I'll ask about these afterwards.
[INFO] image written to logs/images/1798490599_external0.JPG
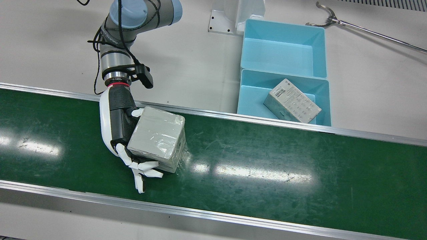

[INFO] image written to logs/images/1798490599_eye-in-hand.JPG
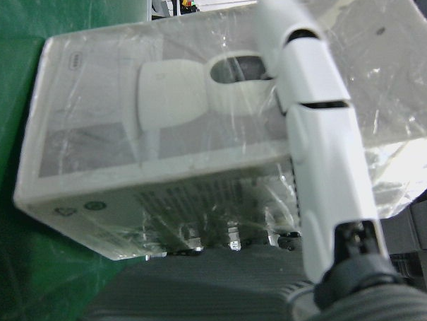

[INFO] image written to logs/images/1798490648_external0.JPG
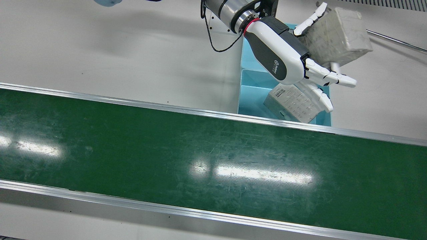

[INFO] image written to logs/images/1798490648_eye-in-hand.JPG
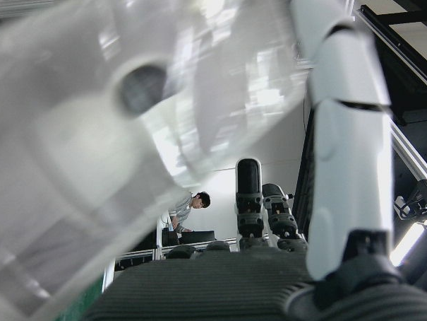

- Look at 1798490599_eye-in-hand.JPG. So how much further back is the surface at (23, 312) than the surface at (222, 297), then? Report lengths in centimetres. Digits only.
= 3.0
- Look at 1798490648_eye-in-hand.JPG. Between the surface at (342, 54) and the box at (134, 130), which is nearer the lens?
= surface at (342, 54)
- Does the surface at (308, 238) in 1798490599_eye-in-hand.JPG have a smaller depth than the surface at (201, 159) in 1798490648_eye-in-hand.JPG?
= yep
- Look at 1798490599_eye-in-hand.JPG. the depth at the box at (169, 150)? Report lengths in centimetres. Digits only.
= 9.6
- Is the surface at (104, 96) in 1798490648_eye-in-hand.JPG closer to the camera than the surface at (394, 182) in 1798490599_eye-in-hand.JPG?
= nope
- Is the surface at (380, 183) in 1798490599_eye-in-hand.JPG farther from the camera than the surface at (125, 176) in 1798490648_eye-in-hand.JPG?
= nope
